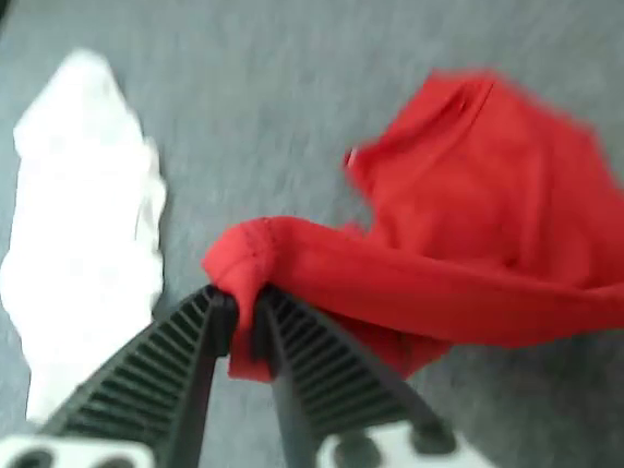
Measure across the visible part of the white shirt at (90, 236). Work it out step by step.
Physical size ≈ 12.0 cm
Endpoints: (11, 234), (159, 239)
Size in pixels = sqrt((159 - 11)^2 + (239 - 234)^2) = 148 px
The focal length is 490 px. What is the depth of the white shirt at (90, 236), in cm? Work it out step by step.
Distance = focal length * physical size / size in pixels = 490 * 12.0 / 148 = 39.7 cm
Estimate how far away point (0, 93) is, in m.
0.484
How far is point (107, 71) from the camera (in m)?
0.453
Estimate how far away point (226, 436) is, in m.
0.321
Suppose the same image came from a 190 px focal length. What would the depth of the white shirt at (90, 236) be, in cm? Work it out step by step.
Distance = focal length * physical size / size in pixels = 190 * 12.0 / 148 = 15.4 cm
